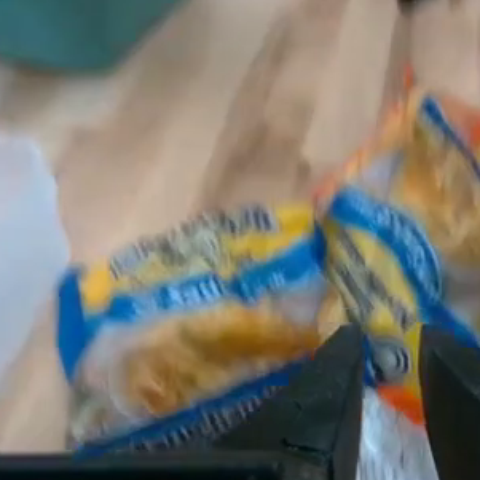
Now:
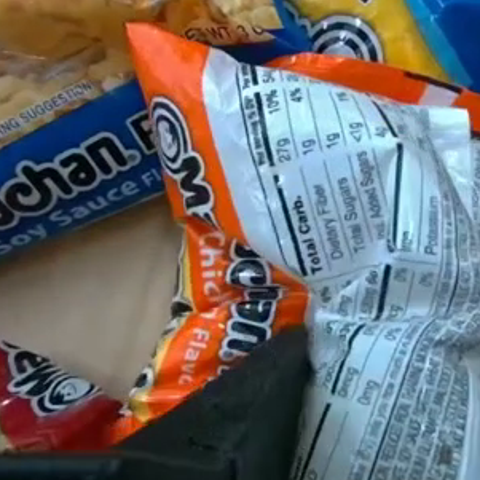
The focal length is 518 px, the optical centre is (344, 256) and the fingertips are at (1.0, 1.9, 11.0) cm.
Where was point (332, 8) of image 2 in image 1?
[385, 332]
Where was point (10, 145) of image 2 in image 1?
[207, 400]
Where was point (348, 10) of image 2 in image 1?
[394, 335]
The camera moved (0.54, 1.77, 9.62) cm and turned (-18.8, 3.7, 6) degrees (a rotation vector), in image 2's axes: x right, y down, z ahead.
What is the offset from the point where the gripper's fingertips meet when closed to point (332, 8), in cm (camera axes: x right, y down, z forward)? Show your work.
In image 1: (385, 332)
Lens distortion: small
Corrected for the turn = (385, 332) rotated by (18.8, -3.7, -6) degrees = (350, 158)
Disparity in y = 158 - 8 = 150 px
Pixels from centre = 158 - 256 = -98 px
Depth = (focal length × move down - pixels from centre × move ahead) / disparity = (518 × 1.77 - (-98) × 9.62) / 150 = (916.86 - (-942.76)) / 150 = 1859.62 / 150 = 12.4 cm
Right of the camera = (x - centre x) × depth / focal length = (332 - 344) × 12.4 / 518 = -0.3 cm
Down from the camera = (y - centre y) × depth / focal length = (8 - 256) × 12.4 / 518 = -5.9 cm
From the fingertips = (right, down, depth) - fingertips = (-0.3, -5.9, 12.4) - (1.0, 1.9, 11.0) = (-1.3, -7.8, 1.4) cm
Is that point where the fingertips would close? no
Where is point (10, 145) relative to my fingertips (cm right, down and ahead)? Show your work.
In image 1: (207, 400)
Lens distortion: small
Corrected for the turn = (207, 400) rotated by (18.8, -3.7, -6) degrees = (183, 243)
Disparity in x = 183 - 10 = 173 px
Pixels from centre = 183 - 344 = -161 px
Depth = (focal length × move right - pixels from centre × move ahead) / disparity = (518 × 0.54 - (-161) × 9.62) / 173 = (279.72 - (-1548.82)) / 173 = 1828.54 / 173 = 10.6 cm
Right of the camera = (x - centre x) × depth / focal length = (10 - 344) × 10.6 / 518 = -6.8 cm
Down from the camera = (y - centre y) × depth / focal length = (145 - 256) × 10.6 / 518 = -2.3 cm
From the fingertips = (right, down, depth) - fingertips = (-6.8, -2.3, 10.6) - (1.0, 1.9, 11.0) = (-7.8, -4.2, -0.4) cm
Is that point where the fingertips would close? no
